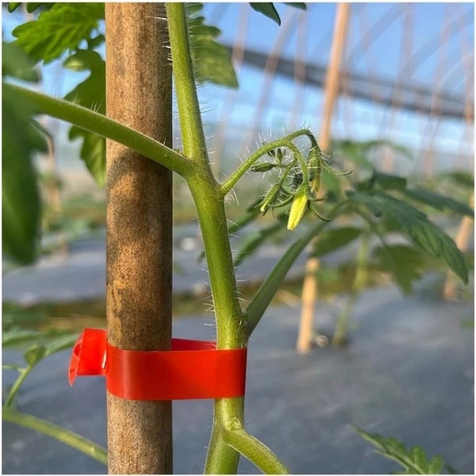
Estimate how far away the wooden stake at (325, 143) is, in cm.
53.0
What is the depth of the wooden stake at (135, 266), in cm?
11.2
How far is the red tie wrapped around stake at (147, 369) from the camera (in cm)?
10.9
